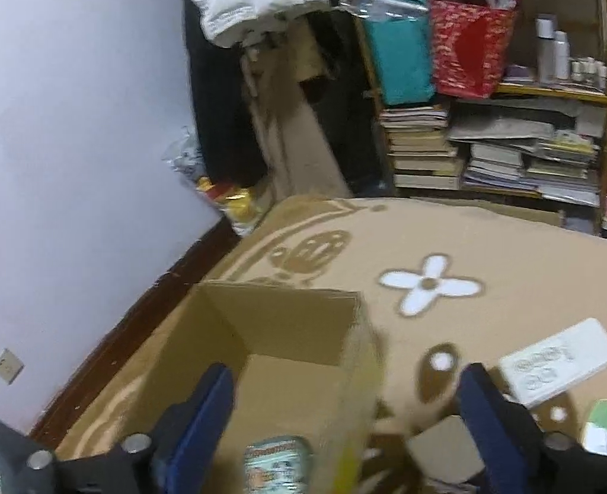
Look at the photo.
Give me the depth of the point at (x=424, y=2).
73.0 centimetres
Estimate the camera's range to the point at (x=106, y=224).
103.6 centimetres
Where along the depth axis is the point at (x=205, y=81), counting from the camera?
93.2 centimetres
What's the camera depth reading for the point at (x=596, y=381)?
21.7 centimetres
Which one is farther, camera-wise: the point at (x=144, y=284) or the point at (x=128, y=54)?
the point at (x=144, y=284)
